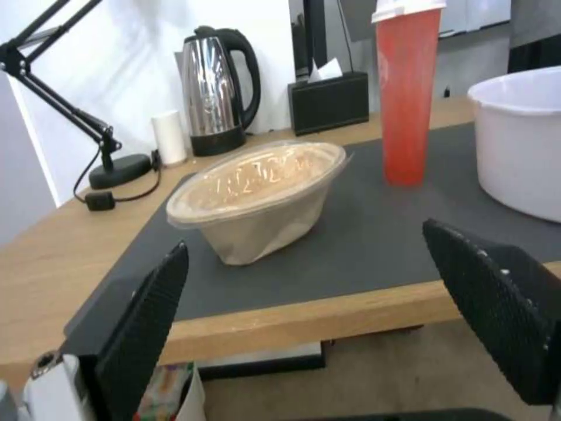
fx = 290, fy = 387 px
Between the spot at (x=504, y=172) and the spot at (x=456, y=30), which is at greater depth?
the spot at (x=456, y=30)
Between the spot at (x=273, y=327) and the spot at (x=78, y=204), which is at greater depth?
the spot at (x=78, y=204)
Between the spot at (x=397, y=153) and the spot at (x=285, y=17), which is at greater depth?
the spot at (x=285, y=17)
